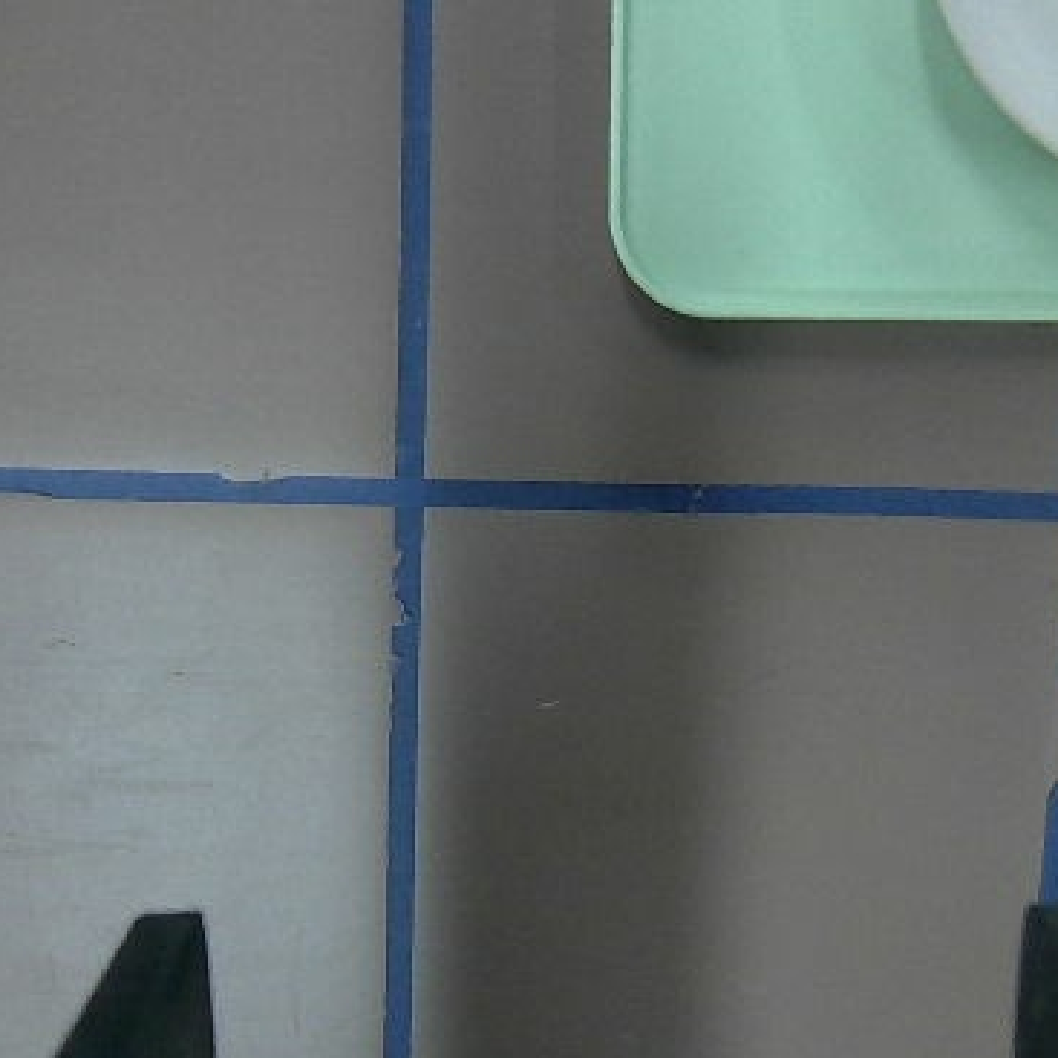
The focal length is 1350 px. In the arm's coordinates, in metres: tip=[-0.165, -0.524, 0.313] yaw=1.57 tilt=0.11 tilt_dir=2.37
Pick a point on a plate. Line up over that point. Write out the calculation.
Plate: pixel (1050, 10)
Where the gripper would land: (501, 617)
Offset right in the picture ≈ 0.182 m
Offset up in the picture ≈ 0.196 m
Picture right, in the arm's axes = (cos(yaw), sin(yaw)) = (cos(1.57), sin(1.57)) = (0.001, 1.000)
Picture up, in the arm's axes = (-sin(yaw), cos(yaw)) = (-1.000, 0.001)
Move = offset right · picture right + offset up · picture up = 0.182 · (0.001, 1.000) + 0.196 · (-1.000, 0.001) = (-0.196, 0.182) m
Target = tip + move = (-0.165, -0.524) + (-0.196, 0.182) = (-0.361, -0.342) m
Distance to move = √((-0.196)² + 0.182²) = 0.267 m
Lined up before moving (within 0.02 m)? 0.267 ≥ 0.02, so no
